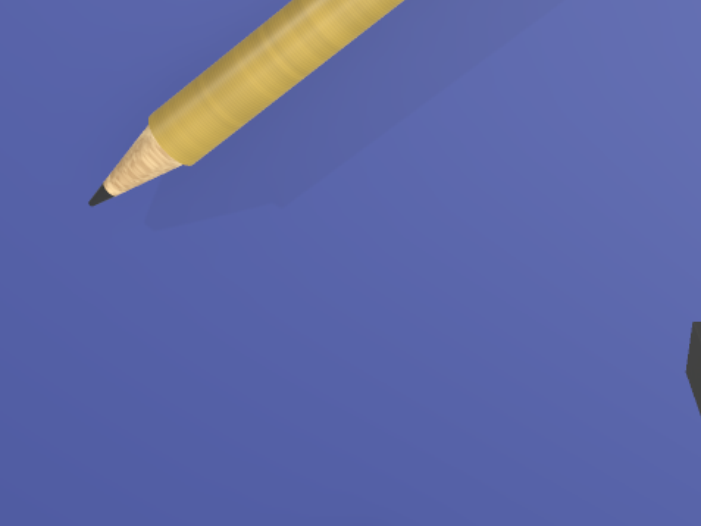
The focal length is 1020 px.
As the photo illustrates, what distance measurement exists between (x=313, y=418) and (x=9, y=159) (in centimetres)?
8.7

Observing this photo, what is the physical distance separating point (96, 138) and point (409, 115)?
0.202 ft

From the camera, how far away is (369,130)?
20.1 cm

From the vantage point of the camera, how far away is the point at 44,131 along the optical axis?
0.205 meters

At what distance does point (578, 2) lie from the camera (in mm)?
186

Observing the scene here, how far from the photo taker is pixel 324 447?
24.2cm

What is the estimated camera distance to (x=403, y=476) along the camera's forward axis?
24.6cm

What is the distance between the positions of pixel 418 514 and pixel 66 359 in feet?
0.300

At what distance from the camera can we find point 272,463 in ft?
0.805

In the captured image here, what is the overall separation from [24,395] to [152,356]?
3.2 centimetres

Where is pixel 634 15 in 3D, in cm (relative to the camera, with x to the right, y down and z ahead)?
(5.3, -4.7, 18.7)

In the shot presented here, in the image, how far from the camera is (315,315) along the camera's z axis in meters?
0.224

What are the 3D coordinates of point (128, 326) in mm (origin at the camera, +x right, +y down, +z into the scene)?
(-48, 14, 227)

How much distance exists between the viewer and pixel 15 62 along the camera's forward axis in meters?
0.198
